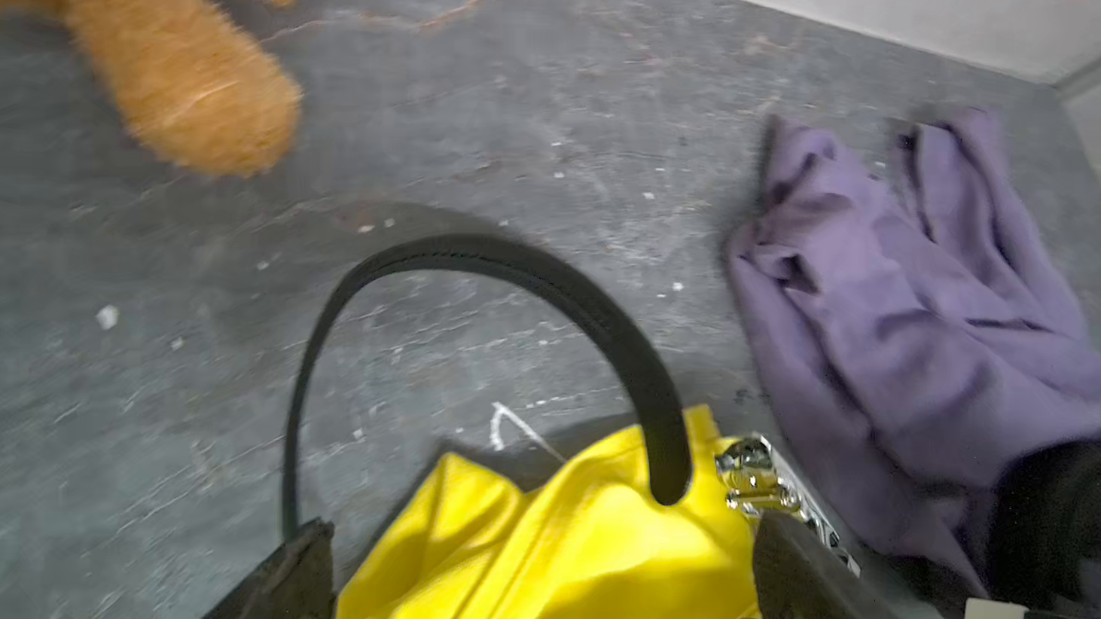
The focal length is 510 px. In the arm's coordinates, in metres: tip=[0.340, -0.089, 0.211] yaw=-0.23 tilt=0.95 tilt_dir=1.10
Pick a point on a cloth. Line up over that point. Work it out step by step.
Cloth: pixel (538, 614)
Spot straight below the gripper: (441, 535)
Error right in the image ≈ 0.043 m
Error up in the image ≈ -0.030 m
Image right, in the arm's axes = (cos(yaw), sin(yaw)) = (cos(-0.23), sin(-0.23)) = (0.974, -0.228)
Image up, in the arm's axes = (-sin(yaw), cos(yaw)) = (0.228, 0.974)
Move = error right × image right + error up × image up = 0.043 × (0.974, -0.228) + (-0.030) × (0.228, 0.974) = (0.035, -0.039) m
Target = tip + move = (0.340, -0.089) + (0.035, -0.039) = (0.375, -0.128) m
Length of the move = √(0.035² + (-0.039)²) = 0.052 m
Already lined up (within 0.02 m)? 0.052 ≥ 0.02, so no
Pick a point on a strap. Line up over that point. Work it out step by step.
Strap: pixel (487, 256)
Spot straight below the gripper: (441, 535)
Error right in the image ≈ 0.018 m
Error up in the image ≈ 0.151 m
Image right, in the arm's axes = (cos(yaw), sin(yaw)) = (cos(-0.23), sin(-0.23)) = (0.974, -0.228)
Image up, in the arm's axes = (-sin(yaw), cos(yaw)) = (0.228, 0.974)
Move = error right × image right + error up × image up = 0.018 × (0.974, -0.228) + 0.151 × (0.228, 0.974) = (0.052, 0.143) m
Target = tip + move = (0.340, -0.089) + (0.052, 0.143) = (0.392, 0.054) m
Length of the move = √(0.052² + 0.143²) = 0.152 m
Already lined up (within 0.02 m)? 0.152 ≥ 0.02, so no
